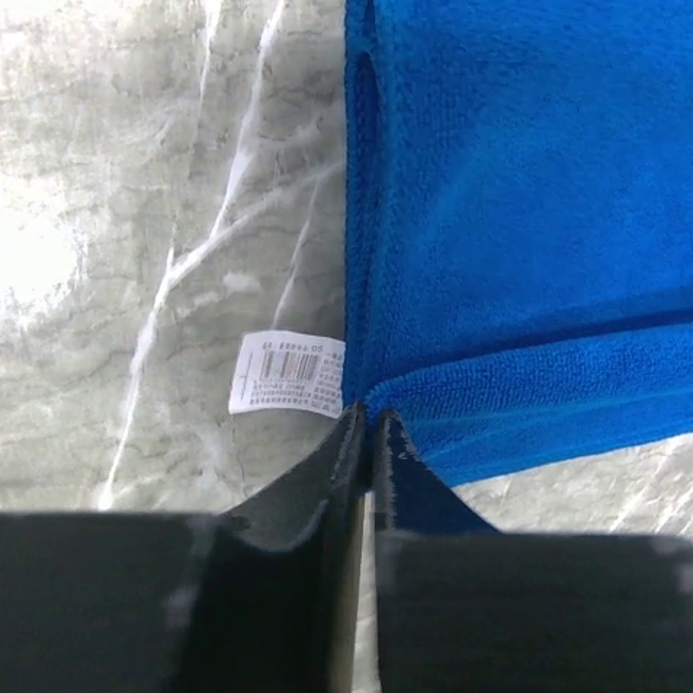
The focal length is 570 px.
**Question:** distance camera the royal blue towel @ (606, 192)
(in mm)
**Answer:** 167 millimeters

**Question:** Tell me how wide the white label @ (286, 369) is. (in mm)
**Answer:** 30 millimeters

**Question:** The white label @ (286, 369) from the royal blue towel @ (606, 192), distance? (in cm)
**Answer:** 10.6 centimeters

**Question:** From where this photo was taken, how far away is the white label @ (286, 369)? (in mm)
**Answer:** 160 millimeters

